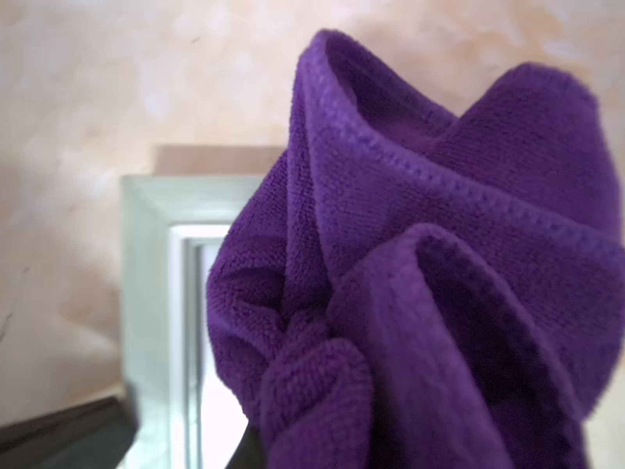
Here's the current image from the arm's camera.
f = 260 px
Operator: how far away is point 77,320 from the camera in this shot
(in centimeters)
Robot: 11.2
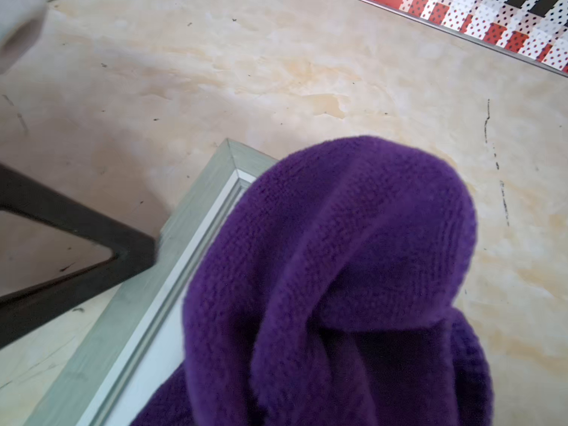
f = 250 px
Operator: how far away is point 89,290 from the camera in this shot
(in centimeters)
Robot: 10.6
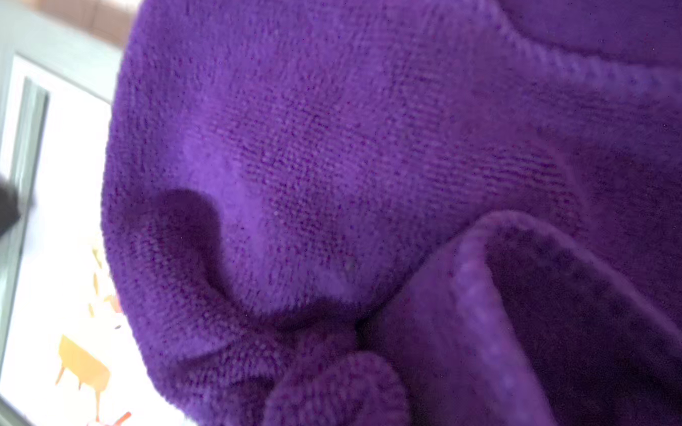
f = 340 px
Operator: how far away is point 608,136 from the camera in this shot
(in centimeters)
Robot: 8.9
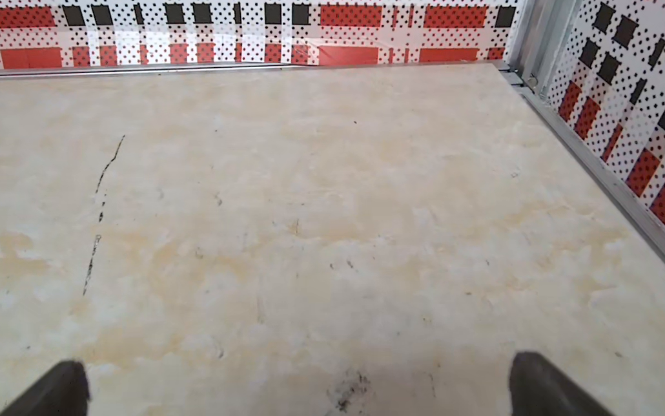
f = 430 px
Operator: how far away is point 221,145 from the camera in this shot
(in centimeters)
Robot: 35.8
